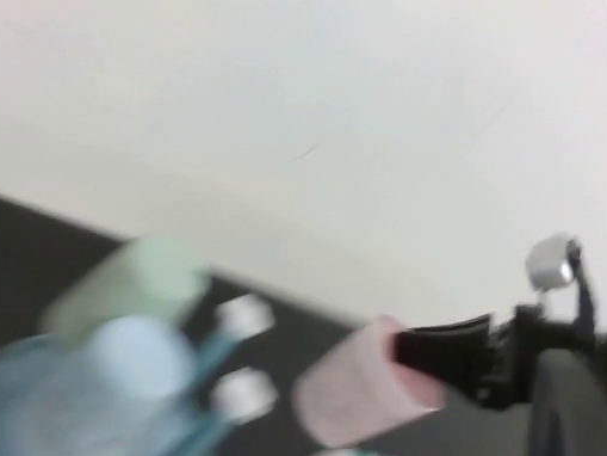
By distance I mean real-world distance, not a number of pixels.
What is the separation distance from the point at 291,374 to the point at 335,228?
0.615 ft

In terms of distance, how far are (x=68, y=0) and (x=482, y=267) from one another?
0.392 meters

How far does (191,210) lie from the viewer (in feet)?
1.851

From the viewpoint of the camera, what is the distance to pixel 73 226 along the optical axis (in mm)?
634

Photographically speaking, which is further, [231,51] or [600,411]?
[231,51]

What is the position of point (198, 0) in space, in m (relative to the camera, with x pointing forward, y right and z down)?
(0.457, -0.066, -0.142)

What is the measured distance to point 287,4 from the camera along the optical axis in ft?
1.502

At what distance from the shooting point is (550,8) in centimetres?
47.3

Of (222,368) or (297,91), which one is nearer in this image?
(297,91)

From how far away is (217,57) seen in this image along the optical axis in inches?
18.95

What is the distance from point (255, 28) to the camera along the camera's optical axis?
18.41 inches

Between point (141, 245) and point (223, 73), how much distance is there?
5.92 inches

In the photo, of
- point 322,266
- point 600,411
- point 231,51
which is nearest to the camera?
point 600,411

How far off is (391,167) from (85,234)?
0.288 m

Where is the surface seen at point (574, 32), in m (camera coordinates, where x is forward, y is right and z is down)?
(0.488, 0.184, -0.133)

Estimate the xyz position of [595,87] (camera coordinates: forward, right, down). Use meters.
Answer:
(0.523, 0.212, -0.102)

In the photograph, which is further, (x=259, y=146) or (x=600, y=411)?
(x=259, y=146)

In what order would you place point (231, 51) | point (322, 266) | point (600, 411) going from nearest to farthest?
point (600, 411), point (231, 51), point (322, 266)

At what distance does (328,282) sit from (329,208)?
82mm

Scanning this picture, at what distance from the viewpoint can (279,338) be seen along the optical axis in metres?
0.701

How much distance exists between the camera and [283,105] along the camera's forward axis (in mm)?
507

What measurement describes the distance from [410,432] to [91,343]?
1.719 feet

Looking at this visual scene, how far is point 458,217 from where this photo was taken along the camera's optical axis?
1.960ft
